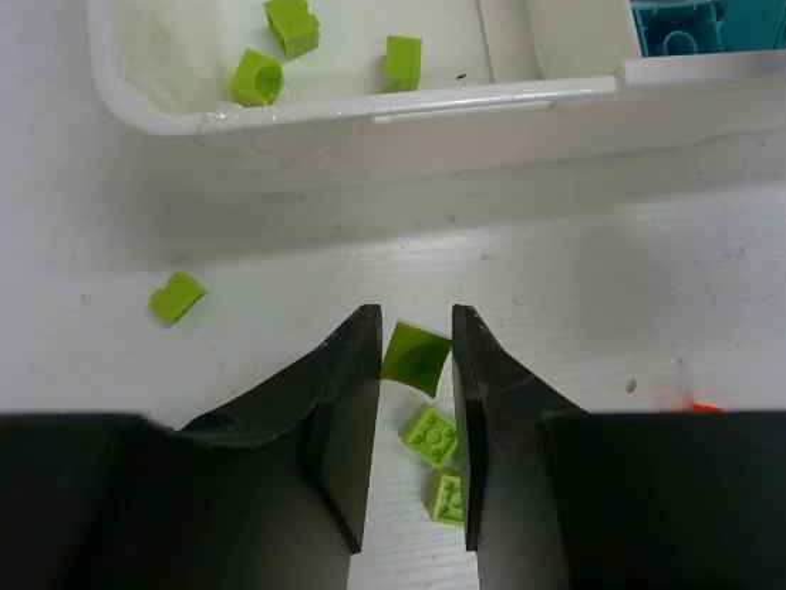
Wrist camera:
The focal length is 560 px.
### Which side edge of the image is the lime green brick at [429, 434] not nearer to than the lime green lego at [182, 292], right or left?
left

### Rotate the picture so its right edge becomes the top. Is the lime green brick at [429, 434] now above or below the lime green lego at [182, 292]?
above

